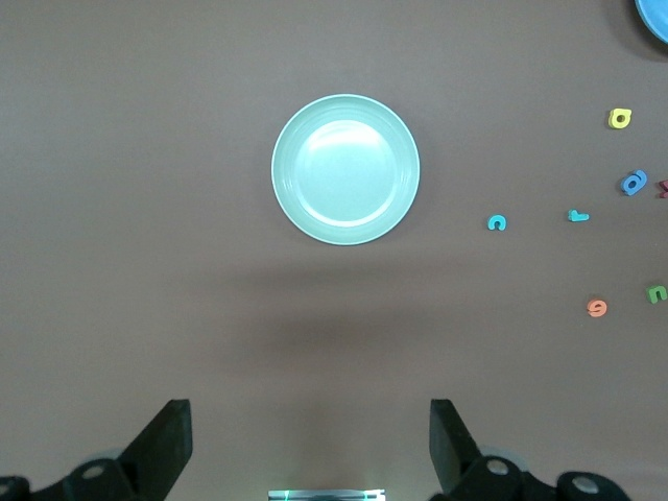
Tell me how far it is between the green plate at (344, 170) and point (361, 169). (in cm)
2.3 centimetres
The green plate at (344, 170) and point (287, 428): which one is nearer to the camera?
The green plate at (344, 170)
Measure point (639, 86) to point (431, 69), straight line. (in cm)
27.9 centimetres
